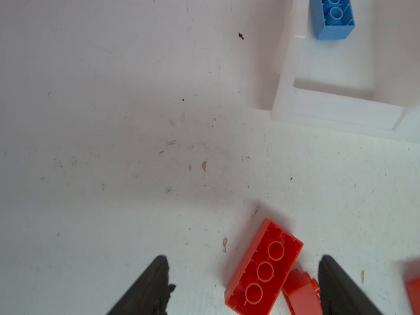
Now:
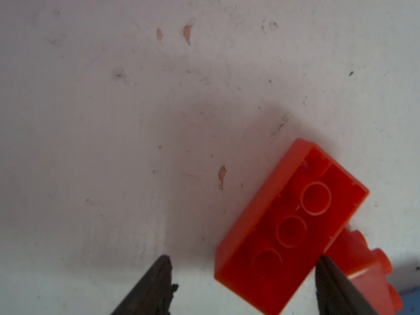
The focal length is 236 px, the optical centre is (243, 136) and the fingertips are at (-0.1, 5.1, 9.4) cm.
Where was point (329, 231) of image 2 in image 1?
[285, 269]
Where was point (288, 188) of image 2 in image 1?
[260, 246]
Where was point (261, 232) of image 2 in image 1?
[249, 273]
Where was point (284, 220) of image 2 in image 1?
[260, 265]
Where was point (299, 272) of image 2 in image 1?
[272, 296]
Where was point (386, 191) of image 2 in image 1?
[322, 245]
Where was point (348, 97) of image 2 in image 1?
[291, 191]
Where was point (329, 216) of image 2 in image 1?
[284, 260]
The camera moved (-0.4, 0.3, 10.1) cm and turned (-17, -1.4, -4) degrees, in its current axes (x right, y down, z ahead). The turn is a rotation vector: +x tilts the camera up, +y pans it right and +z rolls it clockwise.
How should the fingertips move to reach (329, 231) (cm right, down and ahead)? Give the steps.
Same point in image 1: (285, 269)
Lens distortion: small
Corrected for the turn = (285, 269) rotated by (17, 1.4, 4) degrees = (280, 191)
Shift in x = 280 - 329 = -49 px
Pixels from centre = 280 - 243 = 37 px
Depth = (focal length × move right - pixels from centre × move ahead) / shift = (236 × (-0.4) - 37 × 10.1) / (-49) = (-94.4 - 373.7) / (-49) = -468.1 / (-49) = 9.6 cm
Right of the camera ≈ 3.5 cm
Down from the camera ≈ 3.6 cm
From the fingertips = (right, down, depth) - fingertips = (3.5, 3.6, 9.6) - (-0.1, 5.1, 9.4) = (3.6, -1.5, 0.2) cm
Between the fingers? maybe
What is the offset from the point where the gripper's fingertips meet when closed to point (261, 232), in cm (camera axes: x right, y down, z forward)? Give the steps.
Same point in image 1: (249, 273)
Lens distortion: small, but non-square pixels can throw off triangulation
Estimated depth ≈ 10.0 cm
Right of the camera ≈ 0.8 cm
Down from the camera ≈ 3.8 cm
From the fingertips = (right, down, depth) - fingertips = (0.8, 3.8, 10.0) - (-0.1, 5.1, 9.4) = (0.9, -1.3, 0.6) cm
Between the fingers? maybe
